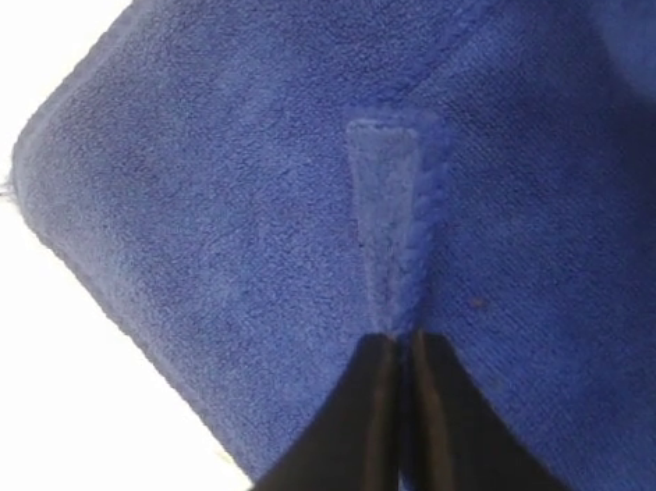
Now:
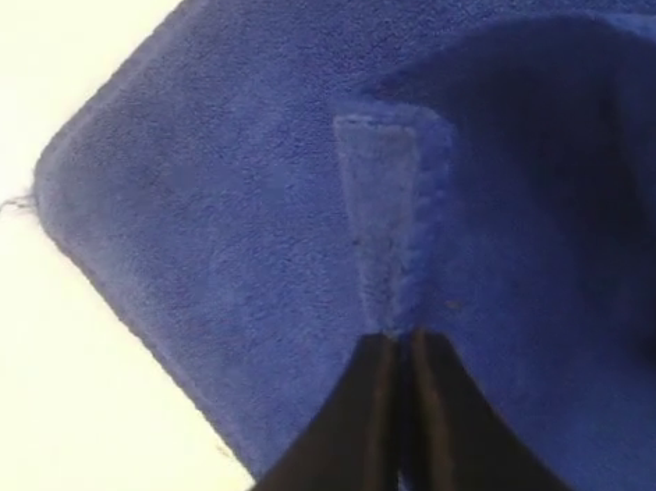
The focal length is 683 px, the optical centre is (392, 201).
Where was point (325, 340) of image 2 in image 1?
[328, 338]
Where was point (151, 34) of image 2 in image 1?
[130, 3]
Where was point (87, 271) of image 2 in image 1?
[71, 265]
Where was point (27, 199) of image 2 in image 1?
[5, 187]
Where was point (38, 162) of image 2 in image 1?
[14, 146]
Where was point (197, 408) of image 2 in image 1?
[194, 411]
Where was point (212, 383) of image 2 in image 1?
[208, 384]
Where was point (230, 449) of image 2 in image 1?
[231, 456]
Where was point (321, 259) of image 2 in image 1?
[321, 251]
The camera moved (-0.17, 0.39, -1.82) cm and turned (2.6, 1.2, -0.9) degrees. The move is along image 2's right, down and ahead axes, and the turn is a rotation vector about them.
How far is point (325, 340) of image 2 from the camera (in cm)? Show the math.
In image 1: (328, 338)
Lens distortion: small
With the camera's turn undone = (328, 338) rotated by (-2.6, -1.2, 0.9) degrees = (310, 370)
Shift in y = 370 - 340 = 30 px
Pixels from centre = 370 - 201 = 169 px
Depth = (focal length * move down - pixels from centre * move ahead) / shift = (683 * 0.39 - 169 * (-1.82)) / 30 = (266.37 - (-307.58)) / 30 = 573.95 / 30 = 19.1 cm
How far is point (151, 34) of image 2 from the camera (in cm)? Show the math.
In image 1: (130, 3)
Lens distortion: small
With the camera's turn undone = (130, 3) rotated by (-2.6, -1.2, 0.9) degrees = (120, 31)
Shift in x = 120 - 151 = -31 px
Pixels from centre = 120 - 392 = -272 px
Depth = (focal length * move right - pixels from centre * move ahead) / shift = (683 * (-0.17) - (-272) * (-1.82)) / (-31) = (-116.11 - 495.04) / (-31) = -611.15 / (-31) = 19.7 cm
